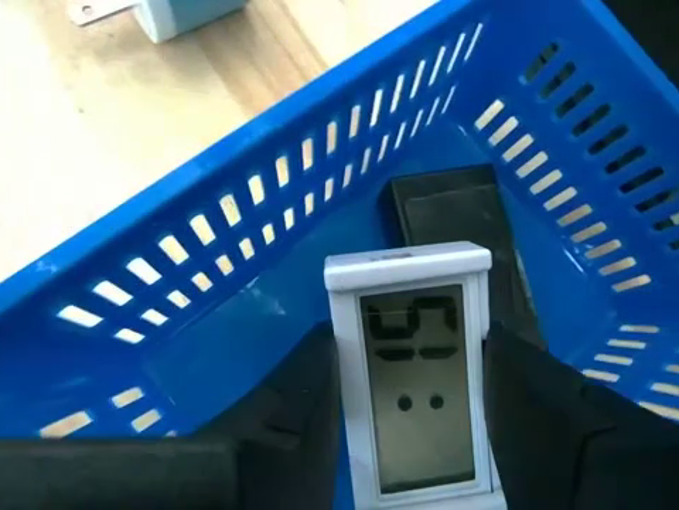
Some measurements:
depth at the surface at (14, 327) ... 2.9 inches
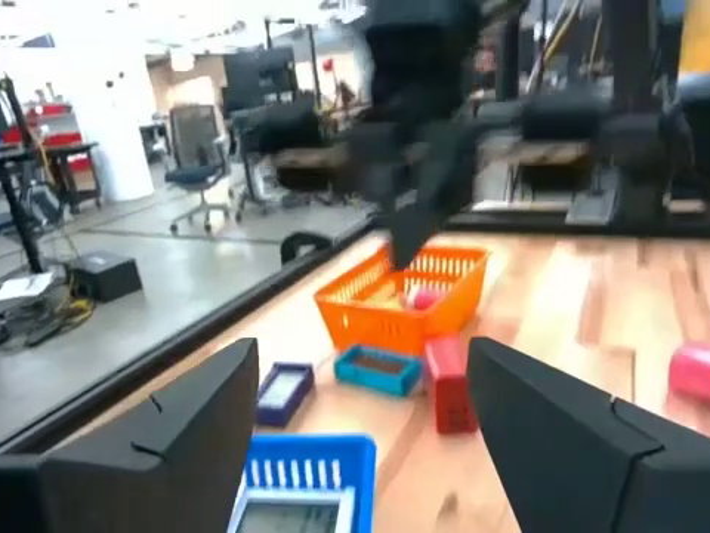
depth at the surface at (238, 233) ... 163.3 inches
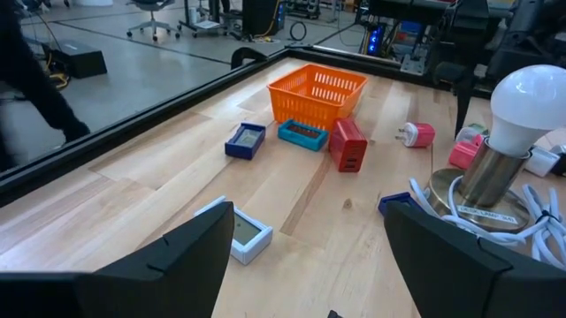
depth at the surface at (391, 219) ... 4.0 inches
